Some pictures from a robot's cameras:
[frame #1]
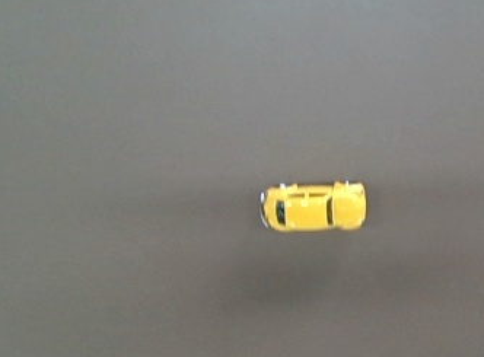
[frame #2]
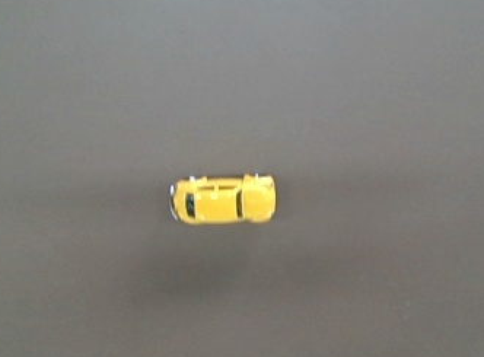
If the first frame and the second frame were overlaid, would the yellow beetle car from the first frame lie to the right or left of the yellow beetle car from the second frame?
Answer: Right
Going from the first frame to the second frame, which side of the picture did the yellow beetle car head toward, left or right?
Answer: Left
